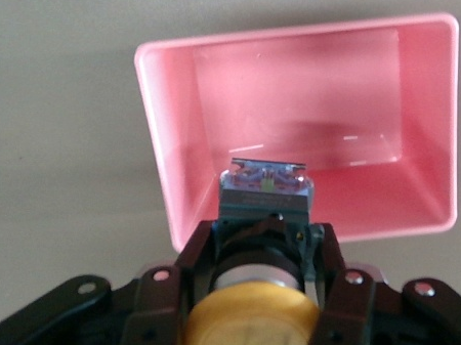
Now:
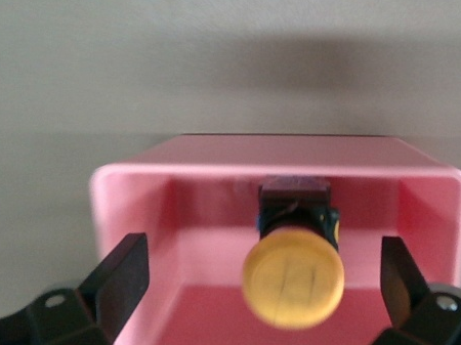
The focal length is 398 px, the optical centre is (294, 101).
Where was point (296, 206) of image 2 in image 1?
moved
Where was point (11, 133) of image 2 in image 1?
[41, 59]
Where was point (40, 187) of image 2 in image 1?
[74, 107]
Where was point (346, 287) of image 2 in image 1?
[360, 167]
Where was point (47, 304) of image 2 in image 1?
on the gripper
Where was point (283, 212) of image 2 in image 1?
moved
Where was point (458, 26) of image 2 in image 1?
out of view
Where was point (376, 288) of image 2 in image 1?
[386, 165]
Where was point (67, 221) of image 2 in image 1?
[102, 135]
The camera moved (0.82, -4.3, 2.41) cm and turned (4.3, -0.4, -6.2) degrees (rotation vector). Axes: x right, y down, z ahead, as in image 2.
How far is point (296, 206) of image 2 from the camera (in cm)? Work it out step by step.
Match in image 1: it moved, so can't triangulate
Depth ≈ 16.3 cm
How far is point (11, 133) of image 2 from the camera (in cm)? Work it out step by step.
Match in image 1: (41, 59)
Lens distortion: small
Corrected for the turn = (41, 59) rotated by (-4.3, 0.4, 6.2) degrees = (51, 63)
Disparity in y = 63 - 133 = -70 px
Pixels from centre = 63 - 101 = -38 px
Depth = (focal length * move down - pixels from centre * move ahead) / disparity = (398 * (-4.3) - (-38) * 2.41) / (-70) = (-1711.4 - (-91.58)) / (-70) = -1619.82 / (-70) = 23.1 cm
